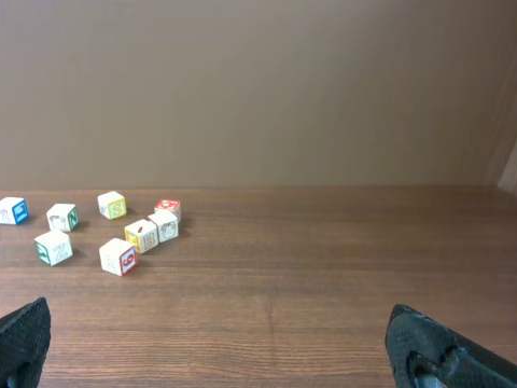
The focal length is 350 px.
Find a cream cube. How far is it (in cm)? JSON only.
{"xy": [53, 243], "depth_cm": 42.5}
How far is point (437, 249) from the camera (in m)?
0.456
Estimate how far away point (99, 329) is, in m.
0.337
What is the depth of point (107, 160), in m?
0.619
